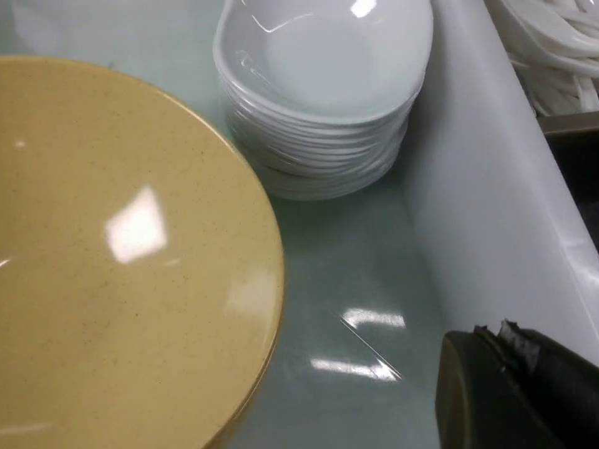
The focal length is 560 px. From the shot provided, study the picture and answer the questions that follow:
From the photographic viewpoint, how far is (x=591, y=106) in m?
0.463

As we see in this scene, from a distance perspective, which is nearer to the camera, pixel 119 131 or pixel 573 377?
pixel 573 377

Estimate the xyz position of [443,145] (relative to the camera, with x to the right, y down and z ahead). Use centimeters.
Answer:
(9.6, -5.3, 38.2)

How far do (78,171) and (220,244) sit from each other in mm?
93

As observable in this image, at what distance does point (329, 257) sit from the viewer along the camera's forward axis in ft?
1.401

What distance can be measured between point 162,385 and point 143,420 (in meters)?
0.018

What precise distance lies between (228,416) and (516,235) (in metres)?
0.188

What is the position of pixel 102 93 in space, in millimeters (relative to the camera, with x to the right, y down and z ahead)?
(-105, -70, 299)

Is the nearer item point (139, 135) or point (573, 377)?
point (573, 377)

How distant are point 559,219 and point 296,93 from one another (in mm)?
161

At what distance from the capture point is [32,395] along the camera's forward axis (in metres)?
0.271

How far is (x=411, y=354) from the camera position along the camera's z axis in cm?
39.9

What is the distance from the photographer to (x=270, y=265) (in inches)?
10.29

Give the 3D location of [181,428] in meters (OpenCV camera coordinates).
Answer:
(-0.051, 0.088, 0.239)

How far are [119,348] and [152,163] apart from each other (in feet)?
0.330

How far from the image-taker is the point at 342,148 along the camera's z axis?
0.355 meters

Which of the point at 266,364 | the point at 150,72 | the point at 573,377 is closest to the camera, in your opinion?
the point at 573,377

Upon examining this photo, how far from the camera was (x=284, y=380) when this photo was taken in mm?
385

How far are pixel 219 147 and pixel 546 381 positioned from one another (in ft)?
0.731

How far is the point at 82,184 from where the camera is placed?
1.024ft

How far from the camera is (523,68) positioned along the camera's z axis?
1.567 feet

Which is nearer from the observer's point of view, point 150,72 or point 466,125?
point 466,125

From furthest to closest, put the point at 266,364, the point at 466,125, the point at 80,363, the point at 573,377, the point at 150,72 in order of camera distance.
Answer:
the point at 150,72, the point at 466,125, the point at 80,363, the point at 266,364, the point at 573,377
